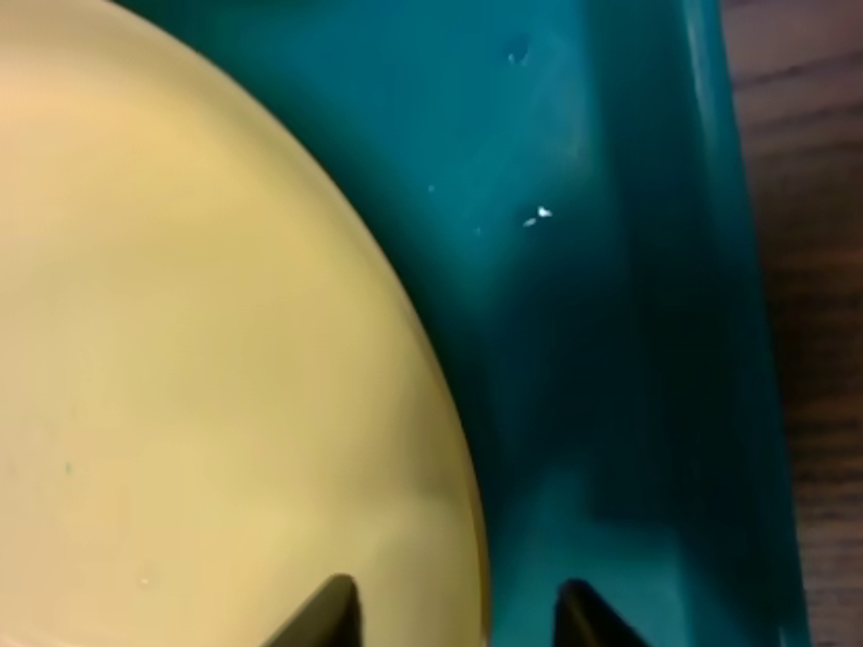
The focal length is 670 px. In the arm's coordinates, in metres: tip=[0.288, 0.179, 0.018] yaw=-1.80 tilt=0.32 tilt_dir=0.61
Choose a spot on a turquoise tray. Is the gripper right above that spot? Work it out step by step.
Turquoise tray: at (513, 124)
Spot straight below the gripper: (485, 544)
Error right in the image ~ 0.003 m
Error up in the image ~ 0.070 m
Image right, in the arm's axes = (cos(yaw), sin(yaw)) = (cos(-1.80), sin(-1.80)) = (-0.227, -0.974)
Image up, in the arm's axes = (-sin(yaw), cos(yaw)) = (0.974, -0.227)
Move = error right * image right + error up * image up = 0.003 * (-0.227, -0.974) + 0.070 * (0.974, -0.227) = (0.067, -0.019) m
New position = tip + move = (0.288, 0.179) + (0.067, -0.019) = (0.355, 0.160) m
Distance to move = sqrt(0.067**2 + (-0.019)**2) = 0.070 m
Lined up (within 0.02 m)? 0.070 >= 0.02, so no
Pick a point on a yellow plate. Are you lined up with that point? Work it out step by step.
Yellow plate: at (134, 431)
Spot straight below the gripper: (485, 544)
Error right in the image ~ -0.069 m
Error up in the image ~ 0.015 m
Image right, in the arm's axes = (cos(yaw), sin(yaw)) = (cos(-1.80), sin(-1.80)) = (-0.227, -0.974)
Image up, in the arm's axes = (-sin(yaw), cos(yaw)) = (0.974, -0.227)
Move = error right * image right + error up * image up = -0.069 * (-0.227, -0.974) + 0.015 * (0.974, -0.227) = (0.030, 0.064) m
New position = tip + move = (0.288, 0.179) + (0.030, 0.064) = (0.318, 0.243) m
Distance to move = sqrt(0.030**2 + 0.064**2) = 0.071 m
Lined up (within 0.02 m)? 0.071 >= 0.02, so no
